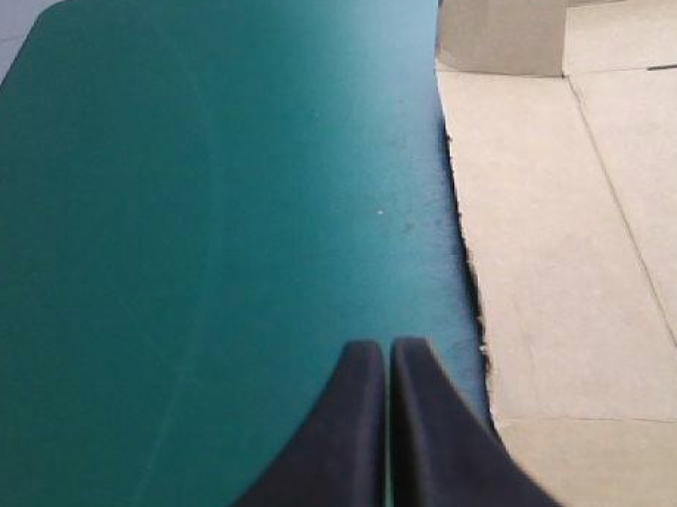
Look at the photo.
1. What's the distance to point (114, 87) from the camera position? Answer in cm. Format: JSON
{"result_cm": 59.3}
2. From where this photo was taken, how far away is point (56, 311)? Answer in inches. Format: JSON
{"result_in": 17.3}
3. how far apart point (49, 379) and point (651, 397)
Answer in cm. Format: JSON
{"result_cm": 30.9}
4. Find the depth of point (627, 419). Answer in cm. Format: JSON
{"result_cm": 34.3}
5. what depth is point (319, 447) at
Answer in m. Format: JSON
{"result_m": 0.085}
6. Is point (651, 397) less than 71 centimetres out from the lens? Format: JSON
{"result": true}
